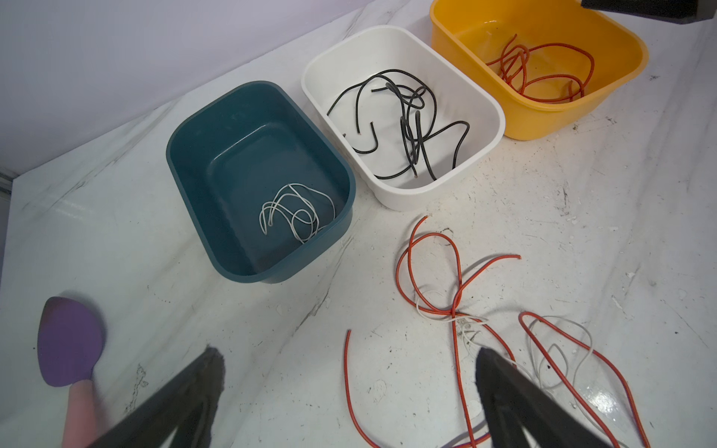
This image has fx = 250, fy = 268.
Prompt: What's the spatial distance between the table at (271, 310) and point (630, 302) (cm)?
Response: It's about 36.0cm.

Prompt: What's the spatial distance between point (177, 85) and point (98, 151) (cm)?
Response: It's about 17.0cm.

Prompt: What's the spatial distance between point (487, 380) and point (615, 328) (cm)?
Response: It's about 25.0cm.

